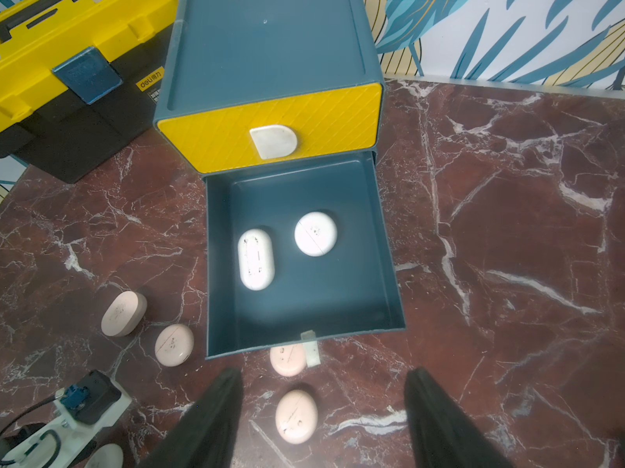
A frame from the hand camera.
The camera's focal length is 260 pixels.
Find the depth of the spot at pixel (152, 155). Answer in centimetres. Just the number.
51

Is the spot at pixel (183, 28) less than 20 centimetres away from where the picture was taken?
No.

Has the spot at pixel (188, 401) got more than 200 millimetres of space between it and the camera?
Yes.

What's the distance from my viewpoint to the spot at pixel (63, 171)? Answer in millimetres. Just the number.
483

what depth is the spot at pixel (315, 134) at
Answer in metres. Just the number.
0.24

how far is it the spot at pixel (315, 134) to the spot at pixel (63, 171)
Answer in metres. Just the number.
0.51

